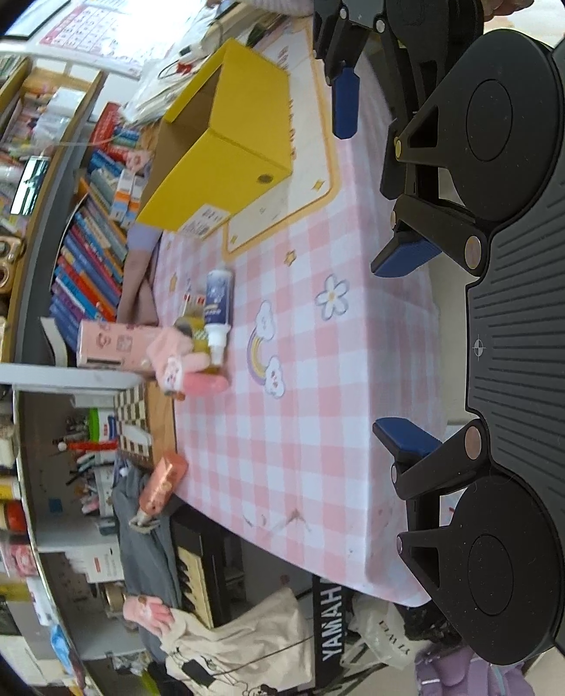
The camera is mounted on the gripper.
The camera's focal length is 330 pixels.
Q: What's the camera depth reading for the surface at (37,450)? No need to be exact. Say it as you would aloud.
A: Sixty-five centimetres.
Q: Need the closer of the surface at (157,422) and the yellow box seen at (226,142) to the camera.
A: The yellow box seen at (226,142).
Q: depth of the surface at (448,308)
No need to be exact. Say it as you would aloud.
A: Ninety-one centimetres.
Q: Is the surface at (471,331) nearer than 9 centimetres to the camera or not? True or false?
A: True.
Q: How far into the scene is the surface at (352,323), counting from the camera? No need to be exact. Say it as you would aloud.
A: Twenty-six centimetres.
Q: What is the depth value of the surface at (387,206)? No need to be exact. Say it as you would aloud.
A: Twenty-nine centimetres.
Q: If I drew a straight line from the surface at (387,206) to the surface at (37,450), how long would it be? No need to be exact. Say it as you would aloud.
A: Ninety-nine centimetres.
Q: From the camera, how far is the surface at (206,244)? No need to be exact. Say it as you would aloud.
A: Forty-eight centimetres.
